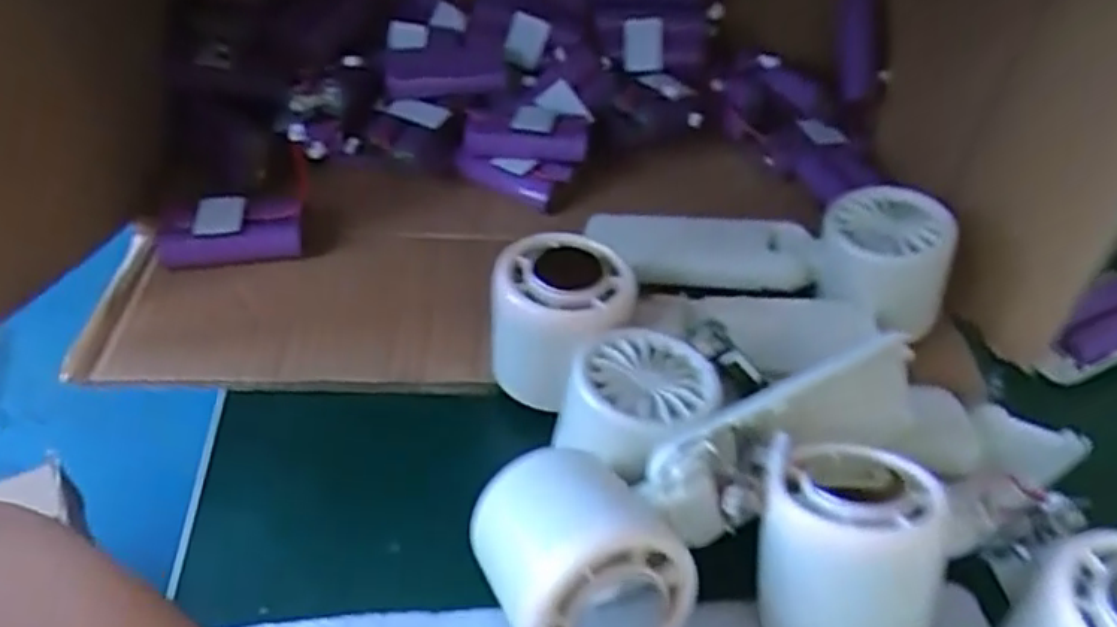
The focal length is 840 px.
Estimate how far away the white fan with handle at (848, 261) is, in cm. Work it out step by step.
Endpoints: (589, 220), (943, 297)
Actual size ~ 16.8 cm
Size in the image = sqrt((943 - 589)**2 + (297 - 220)**2) = 362 px
Distance = focal length * actual size / size in the image = 840 * 16.8 / 362 = 39.0 cm
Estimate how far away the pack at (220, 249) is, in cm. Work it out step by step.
Endpoints: (156, 241), (302, 227)
Actual size ~ 7.1 cm
Size in the image = sqrt((302 - 156)**2 + (241 - 227)**2) = 147 px
Distance = focal length * actual size / size in the image = 840 * 7.1 / 147 = 40.6 cm
